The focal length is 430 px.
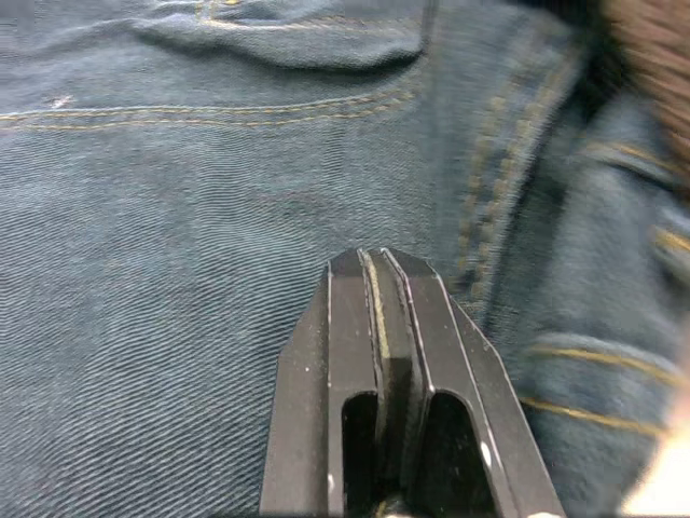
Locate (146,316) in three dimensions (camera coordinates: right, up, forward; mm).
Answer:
(-47, -14, 101)

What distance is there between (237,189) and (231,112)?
0.111ft

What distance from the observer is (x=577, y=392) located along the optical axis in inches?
2.65

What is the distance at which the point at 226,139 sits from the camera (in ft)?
0.449

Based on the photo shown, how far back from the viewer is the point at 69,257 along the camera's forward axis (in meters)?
0.115

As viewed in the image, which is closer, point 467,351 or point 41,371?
point 467,351

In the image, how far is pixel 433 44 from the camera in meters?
0.142

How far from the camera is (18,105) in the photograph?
154 mm

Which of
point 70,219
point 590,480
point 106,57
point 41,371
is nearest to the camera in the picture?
point 590,480

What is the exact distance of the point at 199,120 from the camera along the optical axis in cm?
14.2

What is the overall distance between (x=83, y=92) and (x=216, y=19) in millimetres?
57

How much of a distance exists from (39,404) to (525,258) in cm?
11.1

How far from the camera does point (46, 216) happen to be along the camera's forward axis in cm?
12.3

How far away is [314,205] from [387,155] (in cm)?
2.7

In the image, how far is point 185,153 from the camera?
135 millimetres

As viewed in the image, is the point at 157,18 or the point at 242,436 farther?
the point at 157,18

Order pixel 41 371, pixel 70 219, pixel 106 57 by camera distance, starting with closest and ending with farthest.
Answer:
pixel 41 371 < pixel 70 219 < pixel 106 57

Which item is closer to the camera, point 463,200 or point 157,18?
point 463,200

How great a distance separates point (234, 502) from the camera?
0.245 ft

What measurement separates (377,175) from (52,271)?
93 millimetres

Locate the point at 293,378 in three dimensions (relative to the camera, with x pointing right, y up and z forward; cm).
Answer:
(-0.7, -1.7, 5.9)

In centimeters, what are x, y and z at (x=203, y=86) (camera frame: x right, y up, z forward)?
(-5.0, 6.1, 15.0)
